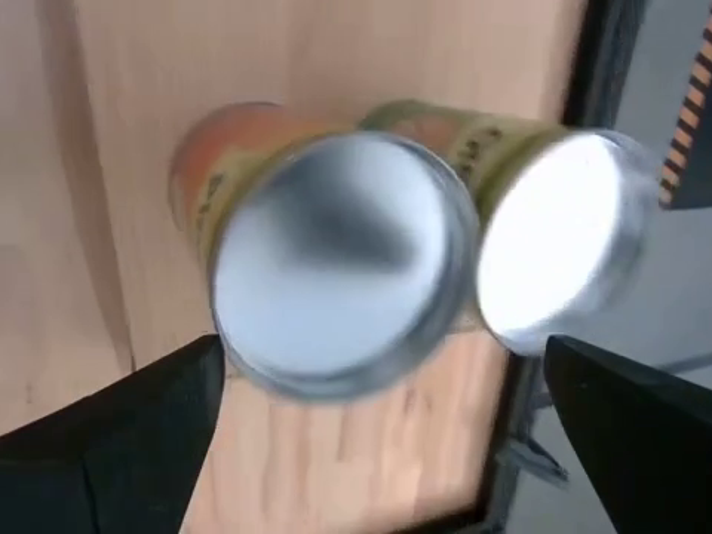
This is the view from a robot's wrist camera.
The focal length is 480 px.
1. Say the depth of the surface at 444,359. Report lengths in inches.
13.0 in
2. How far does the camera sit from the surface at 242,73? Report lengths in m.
0.175 m
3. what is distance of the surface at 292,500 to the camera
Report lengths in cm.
32.8 cm
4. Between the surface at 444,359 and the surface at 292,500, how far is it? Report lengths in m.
0.142 m
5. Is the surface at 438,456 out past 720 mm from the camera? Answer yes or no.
No
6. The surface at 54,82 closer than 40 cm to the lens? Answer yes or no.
Yes
